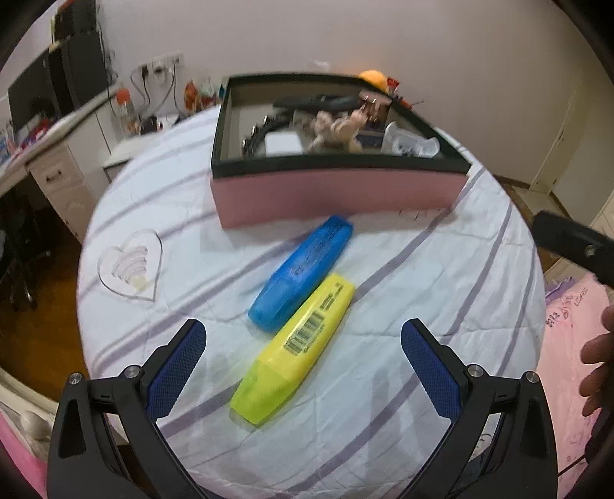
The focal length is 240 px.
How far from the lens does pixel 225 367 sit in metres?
0.119

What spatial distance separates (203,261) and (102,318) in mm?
95

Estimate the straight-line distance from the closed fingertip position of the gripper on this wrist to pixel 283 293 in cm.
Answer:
1.7

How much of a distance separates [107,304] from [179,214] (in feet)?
0.324

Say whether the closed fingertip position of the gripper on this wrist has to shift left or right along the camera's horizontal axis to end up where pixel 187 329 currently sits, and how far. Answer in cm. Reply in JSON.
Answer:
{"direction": "left", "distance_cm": 5.1}

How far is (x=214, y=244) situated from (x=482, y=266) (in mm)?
235

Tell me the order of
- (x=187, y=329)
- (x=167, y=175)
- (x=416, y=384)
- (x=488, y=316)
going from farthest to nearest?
(x=167, y=175)
(x=488, y=316)
(x=416, y=384)
(x=187, y=329)

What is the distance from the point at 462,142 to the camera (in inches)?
52.69

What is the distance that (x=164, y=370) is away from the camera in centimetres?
6.8

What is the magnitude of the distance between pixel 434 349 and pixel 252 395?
8.7 centimetres

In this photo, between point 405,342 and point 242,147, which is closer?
point 405,342

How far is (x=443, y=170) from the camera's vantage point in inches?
6.99

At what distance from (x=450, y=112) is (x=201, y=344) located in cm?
176.2

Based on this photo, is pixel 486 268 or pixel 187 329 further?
pixel 486 268

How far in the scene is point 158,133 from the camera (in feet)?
2.750

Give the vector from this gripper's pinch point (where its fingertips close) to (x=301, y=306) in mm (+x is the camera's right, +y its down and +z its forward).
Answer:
(0, -2, 9)

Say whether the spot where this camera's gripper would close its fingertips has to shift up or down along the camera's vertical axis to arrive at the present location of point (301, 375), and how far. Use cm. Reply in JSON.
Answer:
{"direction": "down", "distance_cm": 2.9}

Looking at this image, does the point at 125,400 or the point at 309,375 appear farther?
the point at 309,375

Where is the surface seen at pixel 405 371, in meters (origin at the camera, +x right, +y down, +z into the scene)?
(0.064, 0.073, 0.123)

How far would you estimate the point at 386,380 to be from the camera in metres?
0.120

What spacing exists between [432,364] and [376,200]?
0.484ft

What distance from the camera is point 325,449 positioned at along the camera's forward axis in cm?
9.5

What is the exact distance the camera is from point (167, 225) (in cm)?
17.7

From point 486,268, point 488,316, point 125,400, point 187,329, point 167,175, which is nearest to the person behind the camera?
point 125,400

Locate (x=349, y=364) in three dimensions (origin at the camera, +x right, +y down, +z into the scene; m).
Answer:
(0.028, 0.066, 0.126)

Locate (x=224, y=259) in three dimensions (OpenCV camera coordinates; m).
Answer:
(-0.055, 0.005, 0.163)

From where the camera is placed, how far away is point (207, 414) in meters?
0.101
